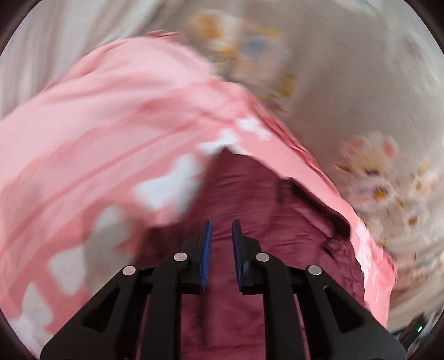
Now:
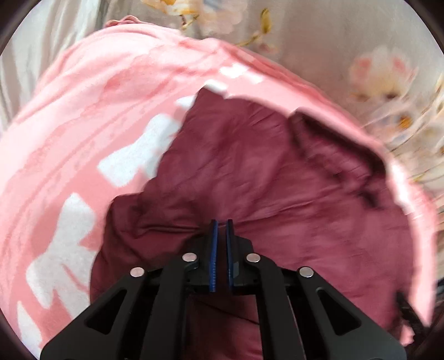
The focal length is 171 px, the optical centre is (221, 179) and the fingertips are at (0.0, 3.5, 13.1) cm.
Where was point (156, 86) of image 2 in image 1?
[184, 123]
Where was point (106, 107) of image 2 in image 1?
[137, 127]
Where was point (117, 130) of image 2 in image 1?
[149, 157]
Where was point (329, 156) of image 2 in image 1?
[305, 216]
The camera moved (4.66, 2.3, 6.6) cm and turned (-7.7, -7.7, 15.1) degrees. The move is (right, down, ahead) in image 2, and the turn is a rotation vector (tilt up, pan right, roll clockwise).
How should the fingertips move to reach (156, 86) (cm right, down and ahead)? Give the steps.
Match in image 1: (184, 123)
Lens distortion: too large to triangulate
Depth ≈ 23.6 cm
Right of the camera ≈ -10.8 cm
Down from the camera ≈ -15.5 cm
Offset = (right, down, depth) - fingertips = (-10.8, -15.5, 23.6) - (0.0, 3.5, 13.1) = (-10.8, -19.0, 10.5) cm
Would the fingertips close on that exact spot? no
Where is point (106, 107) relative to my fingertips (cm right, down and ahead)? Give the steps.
Match in image 1: (137, 127)
Lens distortion: too large to triangulate
Depth ≈ 20.2 cm
Right of the camera ≈ -17.8 cm
Down from the camera ≈ -11.2 cm
Offset = (right, down, depth) - fingertips = (-17.8, -11.2, 20.2) - (0.0, 3.5, 13.1) = (-17.8, -14.7, 7.1) cm
Would the fingertips close on that exact spot? no
